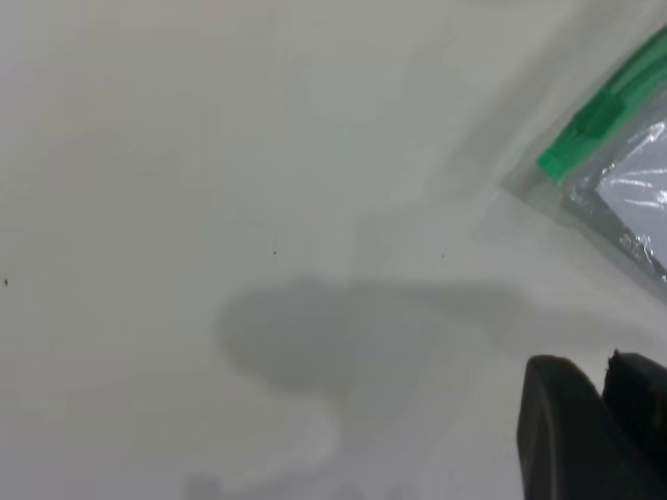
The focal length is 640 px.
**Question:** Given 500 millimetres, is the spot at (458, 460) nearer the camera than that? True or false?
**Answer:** true

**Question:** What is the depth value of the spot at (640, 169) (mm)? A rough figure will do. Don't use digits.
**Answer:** one hundred ninety-eight millimetres

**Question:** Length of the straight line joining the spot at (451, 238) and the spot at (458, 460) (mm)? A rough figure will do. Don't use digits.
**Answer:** sixty-nine millimetres

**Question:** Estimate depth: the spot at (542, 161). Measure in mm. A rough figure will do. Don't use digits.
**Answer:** two hundred two millimetres

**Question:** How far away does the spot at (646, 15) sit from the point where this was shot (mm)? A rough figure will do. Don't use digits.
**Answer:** two hundred five millimetres

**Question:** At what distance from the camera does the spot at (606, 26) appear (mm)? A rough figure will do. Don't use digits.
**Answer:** two hundred six millimetres

